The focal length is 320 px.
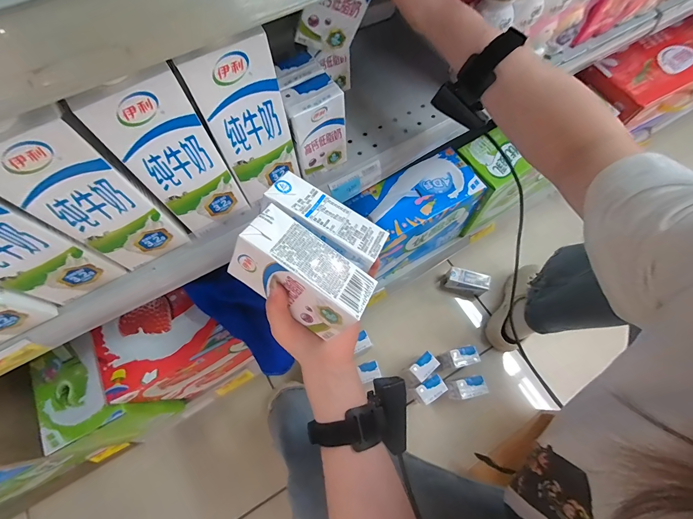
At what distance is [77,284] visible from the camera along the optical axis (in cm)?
33.8

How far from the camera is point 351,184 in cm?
43.6

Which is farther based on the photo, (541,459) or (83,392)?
(83,392)

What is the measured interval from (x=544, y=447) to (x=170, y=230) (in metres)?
0.417

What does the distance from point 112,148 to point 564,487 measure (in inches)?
17.38

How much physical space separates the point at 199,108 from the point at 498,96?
0.290 metres

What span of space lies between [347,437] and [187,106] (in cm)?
31.7

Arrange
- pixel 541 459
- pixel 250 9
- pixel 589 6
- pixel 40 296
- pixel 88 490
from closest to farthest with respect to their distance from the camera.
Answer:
pixel 250 9, pixel 541 459, pixel 40 296, pixel 589 6, pixel 88 490

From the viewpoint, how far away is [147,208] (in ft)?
1.031

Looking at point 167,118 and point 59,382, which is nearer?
point 167,118

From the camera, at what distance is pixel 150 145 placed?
0.273 meters

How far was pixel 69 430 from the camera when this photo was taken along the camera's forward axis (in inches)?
17.90

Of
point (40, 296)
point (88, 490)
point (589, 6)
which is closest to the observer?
point (40, 296)

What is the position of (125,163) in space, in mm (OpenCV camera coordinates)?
(-187, -81, 271)

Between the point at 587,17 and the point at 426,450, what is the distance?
0.871 metres

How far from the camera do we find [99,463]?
74.0cm

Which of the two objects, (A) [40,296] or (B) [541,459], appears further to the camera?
(A) [40,296]

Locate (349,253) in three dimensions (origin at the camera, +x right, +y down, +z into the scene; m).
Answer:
(0.003, -0.005, 0.265)

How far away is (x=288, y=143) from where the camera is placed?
356mm

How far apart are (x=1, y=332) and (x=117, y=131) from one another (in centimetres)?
25.9

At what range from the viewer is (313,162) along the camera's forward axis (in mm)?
403

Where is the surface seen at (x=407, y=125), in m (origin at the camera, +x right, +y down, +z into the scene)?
(0.088, -0.192, 0.461)

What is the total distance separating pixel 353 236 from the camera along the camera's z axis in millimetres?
267
